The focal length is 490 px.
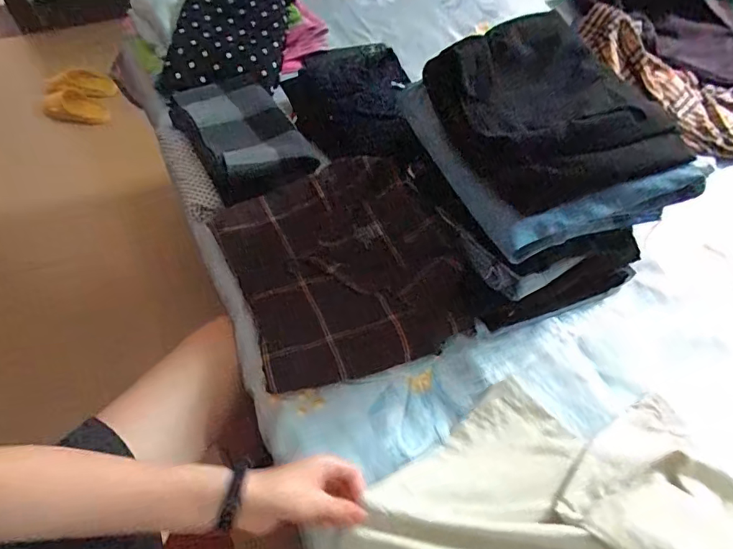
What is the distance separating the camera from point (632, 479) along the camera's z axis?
1.623 ft

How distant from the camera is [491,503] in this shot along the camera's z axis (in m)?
0.478

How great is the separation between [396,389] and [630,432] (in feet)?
0.834

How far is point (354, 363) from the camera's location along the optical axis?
0.573 metres

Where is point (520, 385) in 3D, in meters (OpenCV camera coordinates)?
(0.172, 0.126, 0.554)

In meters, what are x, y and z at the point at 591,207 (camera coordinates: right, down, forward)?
(0.229, -0.069, 0.507)

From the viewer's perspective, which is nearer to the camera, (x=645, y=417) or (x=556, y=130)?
(x=556, y=130)

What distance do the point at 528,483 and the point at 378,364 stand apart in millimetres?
199

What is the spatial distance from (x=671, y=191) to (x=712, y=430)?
10.37 inches

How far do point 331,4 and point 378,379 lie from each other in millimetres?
849

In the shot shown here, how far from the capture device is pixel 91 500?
365 millimetres

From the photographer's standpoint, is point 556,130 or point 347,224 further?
point 347,224

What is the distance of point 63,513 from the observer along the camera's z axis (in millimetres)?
358

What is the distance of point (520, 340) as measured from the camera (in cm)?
60.6

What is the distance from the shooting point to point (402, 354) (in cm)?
58.0

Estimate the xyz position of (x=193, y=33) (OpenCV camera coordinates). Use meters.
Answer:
(-0.287, -0.398, 0.789)

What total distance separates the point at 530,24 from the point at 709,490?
54.1 centimetres

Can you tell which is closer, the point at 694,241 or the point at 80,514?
the point at 80,514

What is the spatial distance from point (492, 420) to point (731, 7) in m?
1.142

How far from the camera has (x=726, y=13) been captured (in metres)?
1.075

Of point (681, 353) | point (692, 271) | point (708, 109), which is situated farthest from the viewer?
point (708, 109)

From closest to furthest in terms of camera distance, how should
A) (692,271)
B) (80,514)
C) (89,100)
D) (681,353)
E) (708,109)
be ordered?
(80,514), (681,353), (692,271), (708,109), (89,100)

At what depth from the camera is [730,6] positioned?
1097mm
